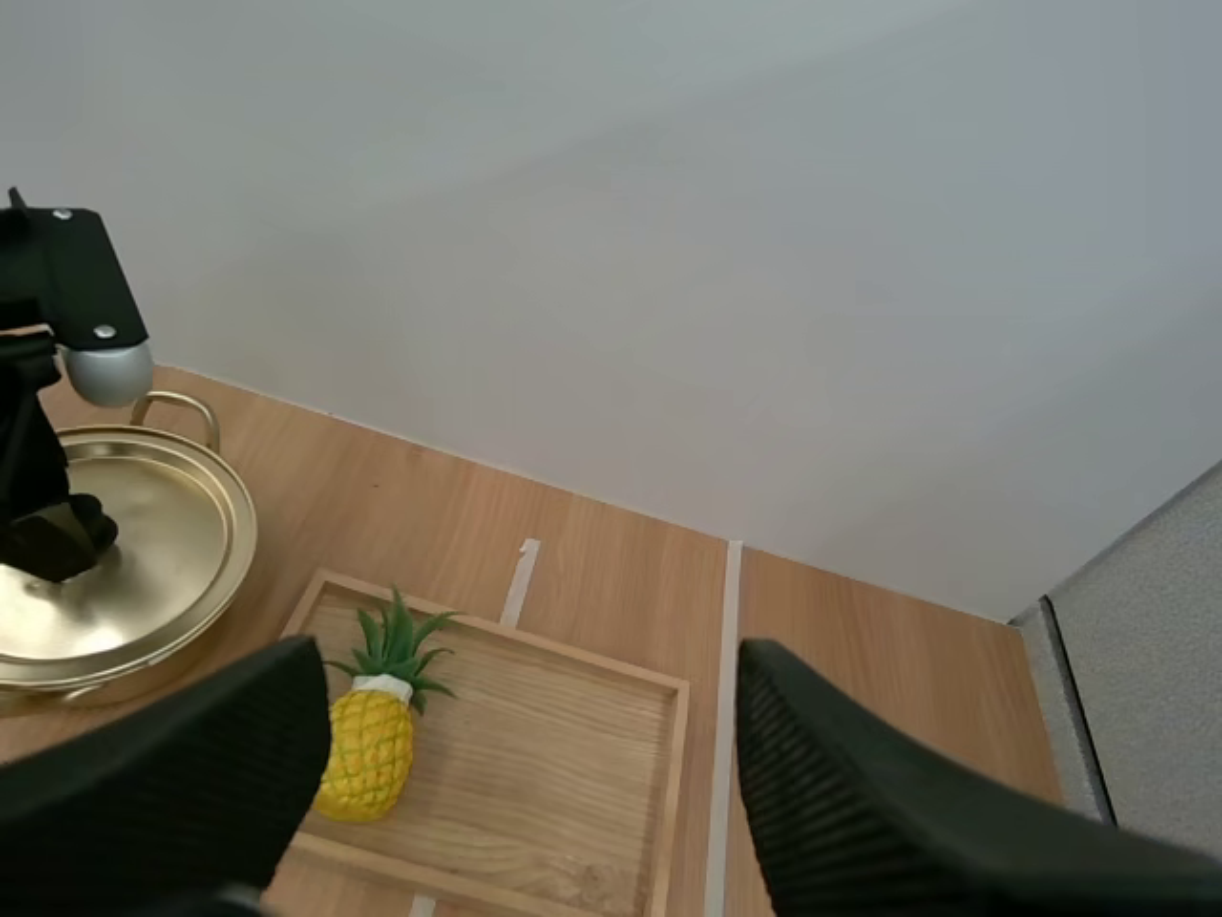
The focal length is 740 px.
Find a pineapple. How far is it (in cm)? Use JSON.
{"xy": [371, 717], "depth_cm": 39.1}
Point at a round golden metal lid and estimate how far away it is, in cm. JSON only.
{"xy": [83, 631], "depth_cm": 37.3}
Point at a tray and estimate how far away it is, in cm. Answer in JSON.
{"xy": [537, 810], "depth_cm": 43.7}
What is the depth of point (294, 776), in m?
0.102
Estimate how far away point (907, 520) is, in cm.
57.2
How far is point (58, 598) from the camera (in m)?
0.379
